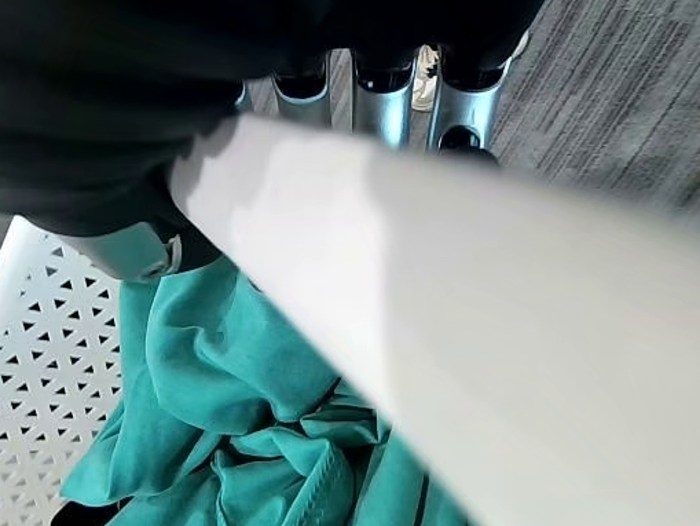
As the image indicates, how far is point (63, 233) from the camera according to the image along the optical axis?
0.09 meters

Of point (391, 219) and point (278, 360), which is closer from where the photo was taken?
point (391, 219)

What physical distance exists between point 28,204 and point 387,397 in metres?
0.07

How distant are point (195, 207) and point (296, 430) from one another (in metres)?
0.09

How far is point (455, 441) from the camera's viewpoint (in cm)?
5.3

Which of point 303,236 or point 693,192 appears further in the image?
point 693,192

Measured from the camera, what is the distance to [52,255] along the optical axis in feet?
0.52

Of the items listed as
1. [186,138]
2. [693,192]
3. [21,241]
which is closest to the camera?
[186,138]

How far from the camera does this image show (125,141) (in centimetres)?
6.6

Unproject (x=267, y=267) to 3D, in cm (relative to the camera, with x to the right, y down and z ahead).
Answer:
(-1.2, 0.1, 6.4)

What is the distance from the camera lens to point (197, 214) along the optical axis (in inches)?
3.16

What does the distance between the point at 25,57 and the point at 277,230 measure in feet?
0.13

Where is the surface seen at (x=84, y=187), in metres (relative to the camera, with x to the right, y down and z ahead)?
(-0.045, -0.013, 0.073)

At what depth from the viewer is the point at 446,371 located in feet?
0.17

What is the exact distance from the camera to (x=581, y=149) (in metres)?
0.66

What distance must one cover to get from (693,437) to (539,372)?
0.042 feet

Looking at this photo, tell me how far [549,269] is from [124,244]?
81 mm

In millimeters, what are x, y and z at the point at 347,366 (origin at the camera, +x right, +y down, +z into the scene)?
(0, 16, 67)

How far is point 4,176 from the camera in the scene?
7.0 cm

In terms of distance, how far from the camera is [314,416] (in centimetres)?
14.0

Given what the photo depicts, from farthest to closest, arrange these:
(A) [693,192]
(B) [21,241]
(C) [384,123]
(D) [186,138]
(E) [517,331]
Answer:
(A) [693,192]
(B) [21,241]
(C) [384,123]
(D) [186,138]
(E) [517,331]

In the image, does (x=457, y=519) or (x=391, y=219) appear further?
(x=457, y=519)

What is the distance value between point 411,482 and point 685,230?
0.327 feet
